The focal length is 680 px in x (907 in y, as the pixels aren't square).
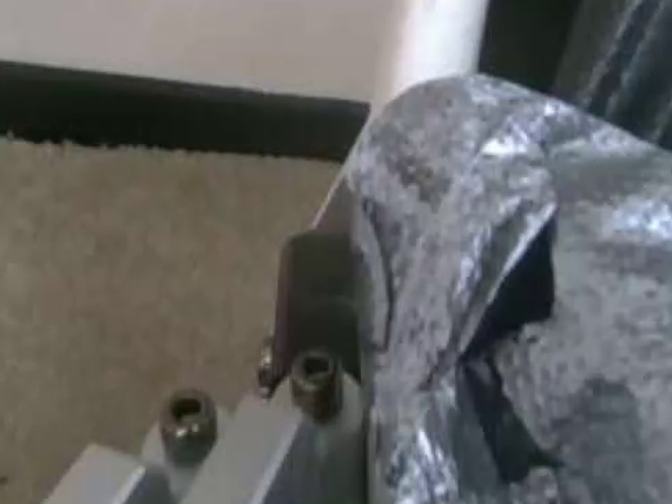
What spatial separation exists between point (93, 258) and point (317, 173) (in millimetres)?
200

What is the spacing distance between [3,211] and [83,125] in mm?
76

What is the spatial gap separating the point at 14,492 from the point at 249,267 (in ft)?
0.660

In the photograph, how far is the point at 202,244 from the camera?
0.530 meters

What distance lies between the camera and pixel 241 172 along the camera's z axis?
57.0cm

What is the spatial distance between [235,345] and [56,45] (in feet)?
0.682

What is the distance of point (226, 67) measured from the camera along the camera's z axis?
1.707 ft

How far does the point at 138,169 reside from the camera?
535mm

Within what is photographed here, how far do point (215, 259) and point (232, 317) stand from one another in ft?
0.129

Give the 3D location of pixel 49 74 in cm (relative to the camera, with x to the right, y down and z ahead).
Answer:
(-20.9, -9.7, 48.2)

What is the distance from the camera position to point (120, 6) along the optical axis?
0.462m

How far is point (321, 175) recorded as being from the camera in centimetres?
59.9

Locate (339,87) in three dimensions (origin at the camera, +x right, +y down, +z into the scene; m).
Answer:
(0.003, -0.104, 0.561)

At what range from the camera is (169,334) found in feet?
1.611

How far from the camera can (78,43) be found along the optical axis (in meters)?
0.476

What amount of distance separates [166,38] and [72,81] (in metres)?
0.073

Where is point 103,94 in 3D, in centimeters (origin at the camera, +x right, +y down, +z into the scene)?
(-17.6, -8.9, 50.2)

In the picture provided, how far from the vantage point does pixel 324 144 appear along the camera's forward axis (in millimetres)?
593
